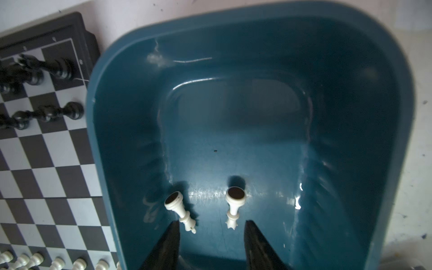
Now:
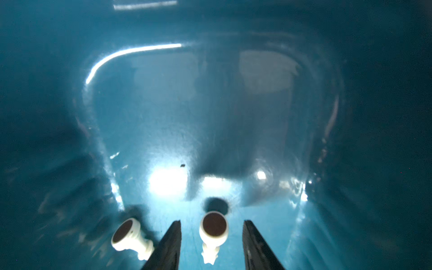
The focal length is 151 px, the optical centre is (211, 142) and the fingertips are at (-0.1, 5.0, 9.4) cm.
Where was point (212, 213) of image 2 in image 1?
[234, 187]
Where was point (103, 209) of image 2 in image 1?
[160, 182]
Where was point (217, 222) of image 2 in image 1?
[238, 191]
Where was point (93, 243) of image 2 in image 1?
[151, 205]
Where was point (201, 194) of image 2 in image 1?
[227, 173]
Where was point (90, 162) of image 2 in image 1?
[158, 147]
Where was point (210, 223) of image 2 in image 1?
[233, 191]
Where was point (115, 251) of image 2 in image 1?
[166, 210]
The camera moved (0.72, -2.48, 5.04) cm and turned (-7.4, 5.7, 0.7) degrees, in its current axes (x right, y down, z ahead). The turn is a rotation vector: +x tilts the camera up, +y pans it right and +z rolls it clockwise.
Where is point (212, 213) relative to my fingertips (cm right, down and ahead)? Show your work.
Match in image 1: (234, 187)
Lens distortion: small
Corrected for the turn = (234, 187) rotated by (7.4, -5.7, -0.7) degrees = (219, 166)
Disparity in y = 166 − 213 = -47 px
Pixels from centre = 166 − 142 = 24 px
Depth = (focal length × move down − pixels from centre × move ahead) ÷ disparity = (151 × (-2.48) − 24 × 5.04) ÷ (-47) = (-374.48 − 120.96) ÷ (-47) = -495.44 ÷ (-47) = 10.5 cm
Right of the camera ≈ 0.1 cm
Down from the camera ≈ 4.6 cm
From the fingertips = (right, down, depth) − fingertips = (0.1, 4.6, 10.5) − (-0.1, 5.0, 9.4) = (0.2, -0.4, 1.1) cm
Would closing now pinch that exact spot? maybe
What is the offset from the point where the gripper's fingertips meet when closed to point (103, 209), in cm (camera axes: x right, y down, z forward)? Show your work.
Match in image 1: (160, 182)
Lens distortion: small
Corrected for the turn = (160, 182) rotated by (7.4, -5.7, -0.7) degrees = (145, 164)
Disparity in y = 164 − 209 = -45 px
Pixels from centre = 164 − 142 = 22 px
Depth = (focal length × move down − pixels from centre × move ahead) ÷ disparity = (151 × (-2.48) − 22 × 5.04) ÷ (-45) = (-374.48 − 110.88) ÷ (-45) = -485.36 ÷ (-45) = 10.8 cm
Right of the camera ≈ -7.7 cm
Down from the camera ≈ 4.4 cm
From the fingertips = (right, down, depth) − fingertips = (-7.7, 4.4, 10.8) − (-0.1, 5.0, 9.4) = (-7.6, -0.6, 1.4) cm
Would closing now pinch that exact spot? no
